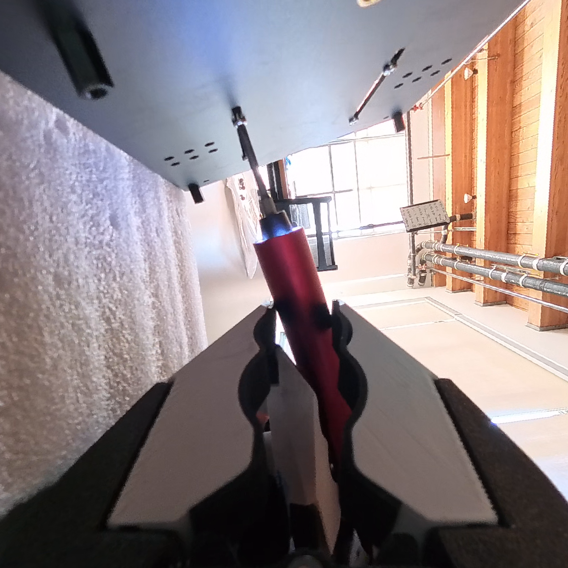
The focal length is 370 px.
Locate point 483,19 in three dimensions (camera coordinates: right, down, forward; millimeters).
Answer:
(61, -77, 120)

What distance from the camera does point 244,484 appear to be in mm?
65

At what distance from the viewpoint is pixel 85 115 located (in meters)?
0.10

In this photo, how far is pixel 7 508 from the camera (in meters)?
0.06

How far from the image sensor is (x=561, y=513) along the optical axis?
0.06 m

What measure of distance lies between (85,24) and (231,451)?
78mm

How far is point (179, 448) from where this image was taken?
0.07 meters

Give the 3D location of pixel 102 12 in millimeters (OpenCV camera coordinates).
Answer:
(-28, -41, 68)

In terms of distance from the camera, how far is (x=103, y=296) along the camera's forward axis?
0.350ft

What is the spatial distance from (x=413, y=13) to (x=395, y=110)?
0.339ft

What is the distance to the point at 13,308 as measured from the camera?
0.07 meters

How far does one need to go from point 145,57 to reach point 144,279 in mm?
72

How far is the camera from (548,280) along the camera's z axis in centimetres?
317.9

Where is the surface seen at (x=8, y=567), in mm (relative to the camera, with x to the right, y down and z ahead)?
(-42, 44, 53)

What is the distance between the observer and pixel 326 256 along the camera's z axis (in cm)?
231.1
